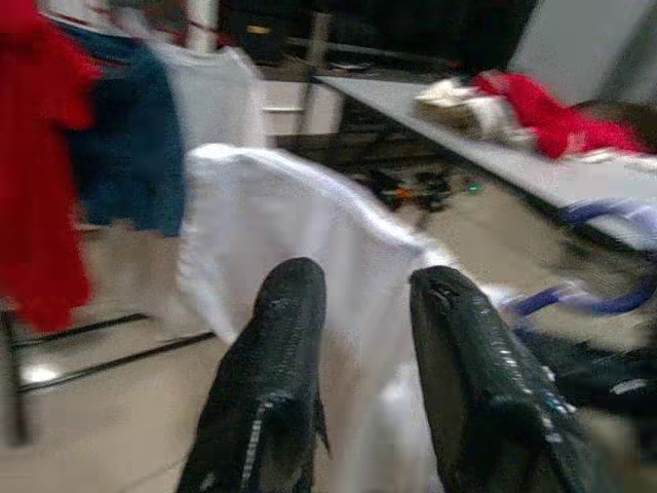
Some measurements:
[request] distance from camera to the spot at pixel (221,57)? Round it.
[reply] approx. 78 centimeters
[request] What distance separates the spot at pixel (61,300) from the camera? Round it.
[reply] approx. 86 centimeters
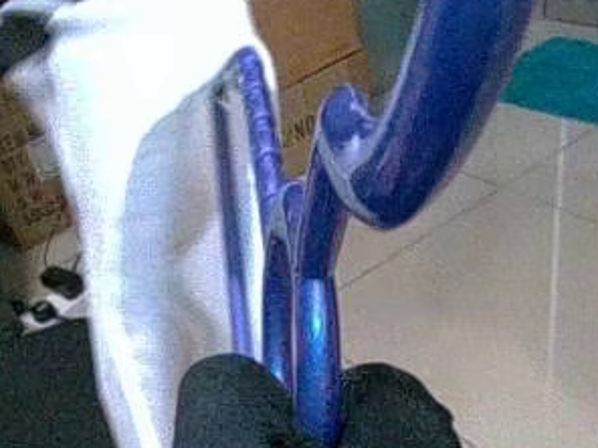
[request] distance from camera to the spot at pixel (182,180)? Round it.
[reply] approx. 19 centimeters
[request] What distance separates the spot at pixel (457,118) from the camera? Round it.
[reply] approx. 7 centimeters
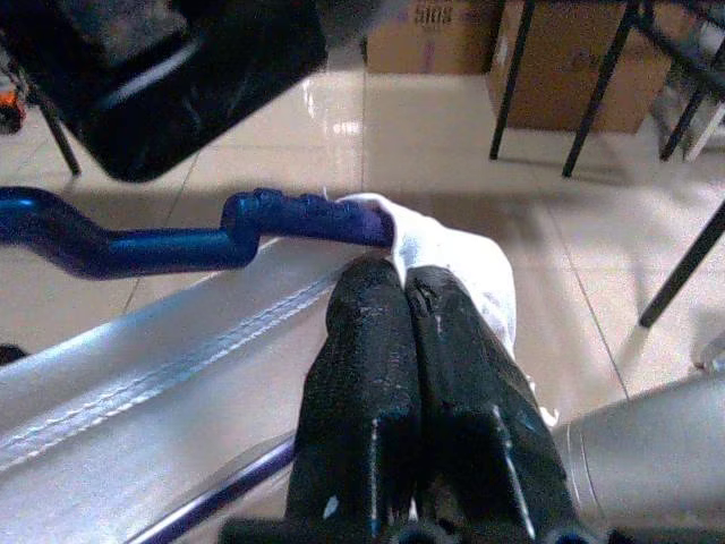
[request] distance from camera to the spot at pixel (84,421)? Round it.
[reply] approx. 10 centimeters
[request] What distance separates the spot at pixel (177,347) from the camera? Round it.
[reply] approx. 10 centimeters
